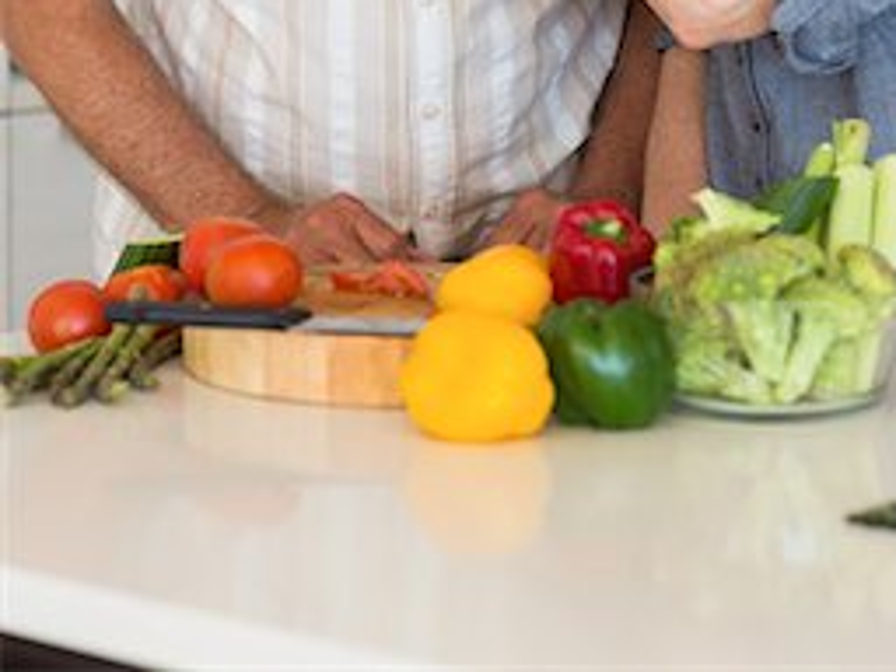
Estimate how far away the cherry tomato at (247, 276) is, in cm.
255.1
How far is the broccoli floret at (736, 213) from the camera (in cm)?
246.1
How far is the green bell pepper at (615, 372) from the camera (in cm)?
241.3
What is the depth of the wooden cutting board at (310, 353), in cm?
249.6
